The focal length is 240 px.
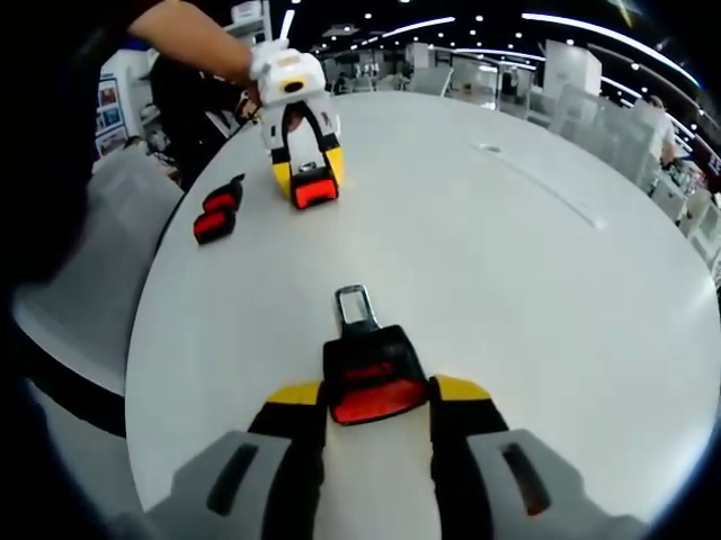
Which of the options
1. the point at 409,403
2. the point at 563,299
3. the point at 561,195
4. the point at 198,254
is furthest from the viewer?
the point at 561,195

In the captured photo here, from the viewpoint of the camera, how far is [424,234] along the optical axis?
21.1cm

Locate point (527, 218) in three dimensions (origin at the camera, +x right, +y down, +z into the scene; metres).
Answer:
(0.180, -0.065, 0.221)

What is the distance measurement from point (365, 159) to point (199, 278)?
29.1cm

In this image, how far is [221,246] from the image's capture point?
9.05 inches

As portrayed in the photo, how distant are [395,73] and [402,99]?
538.4 cm

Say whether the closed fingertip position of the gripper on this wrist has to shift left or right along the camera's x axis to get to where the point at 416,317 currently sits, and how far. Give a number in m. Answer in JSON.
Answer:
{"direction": "right", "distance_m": 0.028}

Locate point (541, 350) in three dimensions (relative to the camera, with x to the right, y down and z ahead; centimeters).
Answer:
(11.9, 5.2, 12.7)

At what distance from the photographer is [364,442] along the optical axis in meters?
0.106

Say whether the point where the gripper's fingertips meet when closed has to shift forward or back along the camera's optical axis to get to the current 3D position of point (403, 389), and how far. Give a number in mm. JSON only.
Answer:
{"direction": "back", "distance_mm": 25}

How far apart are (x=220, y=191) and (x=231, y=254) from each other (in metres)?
0.121

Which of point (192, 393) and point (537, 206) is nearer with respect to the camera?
point (192, 393)

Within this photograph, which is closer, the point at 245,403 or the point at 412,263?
the point at 245,403

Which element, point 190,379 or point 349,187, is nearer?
point 190,379

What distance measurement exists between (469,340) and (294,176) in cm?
25.4

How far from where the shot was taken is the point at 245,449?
0.049m

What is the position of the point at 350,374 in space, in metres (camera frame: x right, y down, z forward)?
(-0.009, 0.047, 0.107)

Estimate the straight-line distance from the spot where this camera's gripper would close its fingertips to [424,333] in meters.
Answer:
0.046

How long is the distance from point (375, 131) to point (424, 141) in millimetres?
132

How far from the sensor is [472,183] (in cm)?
27.5

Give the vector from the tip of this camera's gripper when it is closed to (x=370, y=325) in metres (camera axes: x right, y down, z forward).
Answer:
(-0.003, -0.030, 0.022)

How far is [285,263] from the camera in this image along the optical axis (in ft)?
0.659

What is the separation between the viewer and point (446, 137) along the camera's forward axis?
16.53 inches

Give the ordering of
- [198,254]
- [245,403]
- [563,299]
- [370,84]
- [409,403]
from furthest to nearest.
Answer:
[370,84]
[198,254]
[563,299]
[245,403]
[409,403]

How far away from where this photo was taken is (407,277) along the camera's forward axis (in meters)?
0.180

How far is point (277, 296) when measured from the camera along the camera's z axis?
17.7cm

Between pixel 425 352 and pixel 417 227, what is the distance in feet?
0.402
